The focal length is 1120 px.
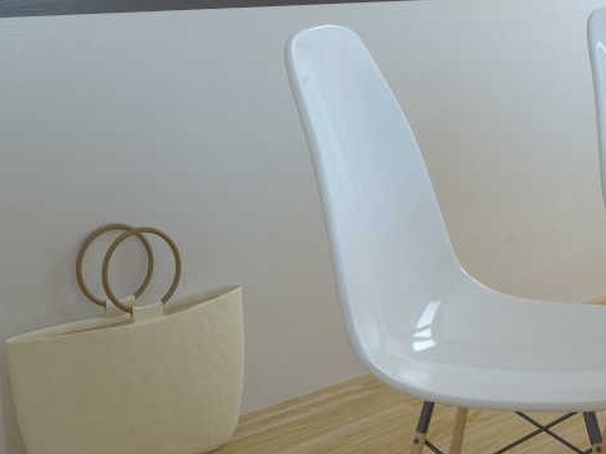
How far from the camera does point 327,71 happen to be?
151 cm

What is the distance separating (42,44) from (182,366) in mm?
688

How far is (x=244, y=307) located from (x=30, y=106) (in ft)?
2.21

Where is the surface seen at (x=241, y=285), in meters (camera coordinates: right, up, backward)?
(-0.13, -0.13, -2.55)

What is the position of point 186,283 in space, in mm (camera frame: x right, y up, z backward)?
(-245, -118, -2465)

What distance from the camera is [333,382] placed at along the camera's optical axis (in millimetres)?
2749

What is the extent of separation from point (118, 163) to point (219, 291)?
357mm

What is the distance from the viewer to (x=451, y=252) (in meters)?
1.72

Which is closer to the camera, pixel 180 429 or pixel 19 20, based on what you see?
pixel 19 20

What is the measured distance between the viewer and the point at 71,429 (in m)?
2.21

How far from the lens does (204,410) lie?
2.37 m

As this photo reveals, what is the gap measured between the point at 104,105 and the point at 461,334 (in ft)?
3.31

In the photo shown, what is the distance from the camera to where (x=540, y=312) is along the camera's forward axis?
5.40 ft

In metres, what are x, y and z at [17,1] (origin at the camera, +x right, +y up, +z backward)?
(-0.54, 0.43, -2.15)

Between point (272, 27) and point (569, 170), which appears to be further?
point (569, 170)

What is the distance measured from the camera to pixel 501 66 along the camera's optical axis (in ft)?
9.65

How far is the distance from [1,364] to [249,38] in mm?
834

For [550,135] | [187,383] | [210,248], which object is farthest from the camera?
[550,135]

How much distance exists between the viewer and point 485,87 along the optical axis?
2.92m

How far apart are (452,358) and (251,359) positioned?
1.13 meters

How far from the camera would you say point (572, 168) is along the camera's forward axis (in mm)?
3173

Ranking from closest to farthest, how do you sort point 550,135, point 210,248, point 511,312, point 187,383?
point 511,312, point 187,383, point 210,248, point 550,135

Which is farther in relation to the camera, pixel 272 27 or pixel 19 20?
pixel 272 27
